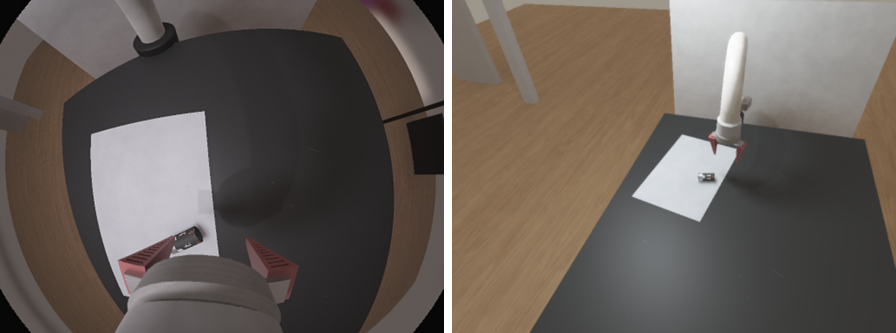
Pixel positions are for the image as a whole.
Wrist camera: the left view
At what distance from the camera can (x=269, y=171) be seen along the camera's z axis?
0.224 meters

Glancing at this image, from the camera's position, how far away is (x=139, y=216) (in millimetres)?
219

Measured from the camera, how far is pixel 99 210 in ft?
0.716

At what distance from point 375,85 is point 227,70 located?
2054mm

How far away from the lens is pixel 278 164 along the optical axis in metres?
0.224

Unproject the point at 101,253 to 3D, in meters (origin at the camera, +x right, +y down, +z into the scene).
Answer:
(-0.242, 0.175, 0.217)

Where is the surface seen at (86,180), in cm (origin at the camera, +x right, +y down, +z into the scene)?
(-25.9, 2.7, 22.1)

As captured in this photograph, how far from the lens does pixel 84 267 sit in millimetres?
933

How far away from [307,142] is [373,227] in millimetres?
276

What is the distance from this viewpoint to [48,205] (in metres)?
0.945

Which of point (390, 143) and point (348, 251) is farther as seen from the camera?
point (390, 143)

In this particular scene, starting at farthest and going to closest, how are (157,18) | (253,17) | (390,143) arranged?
1. (390,143)
2. (253,17)
3. (157,18)

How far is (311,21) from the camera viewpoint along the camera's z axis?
3.352 feet

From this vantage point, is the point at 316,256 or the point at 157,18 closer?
the point at 157,18

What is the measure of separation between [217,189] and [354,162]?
26.1cm

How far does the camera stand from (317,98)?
0.748 feet

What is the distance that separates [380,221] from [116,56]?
2.820ft

